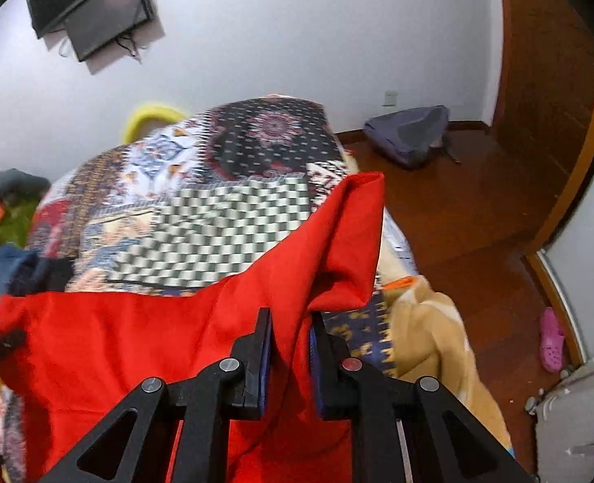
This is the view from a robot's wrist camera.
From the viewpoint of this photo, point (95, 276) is 0.253m away.
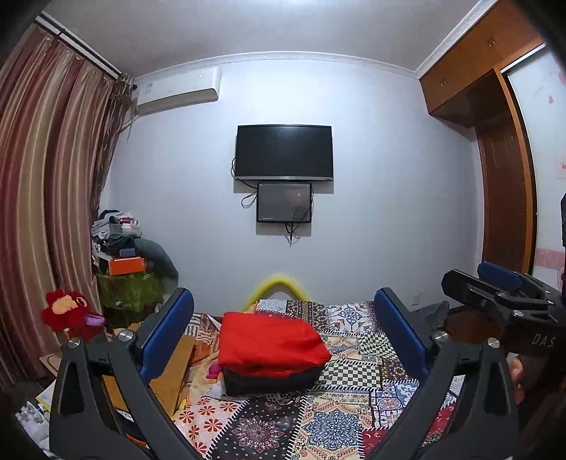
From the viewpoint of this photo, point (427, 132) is 1.572m away.
